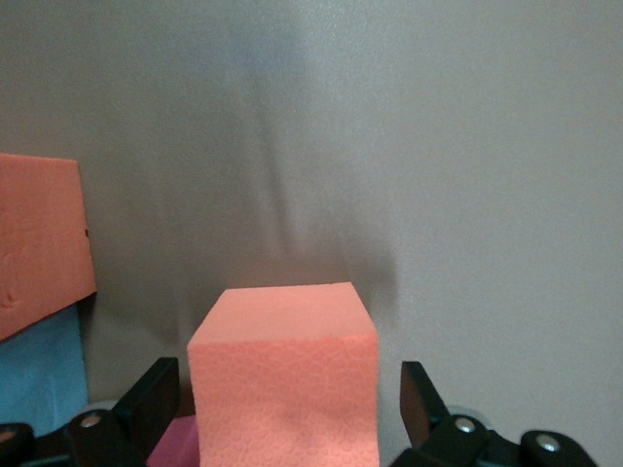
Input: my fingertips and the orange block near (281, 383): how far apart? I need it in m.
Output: About 0.058 m
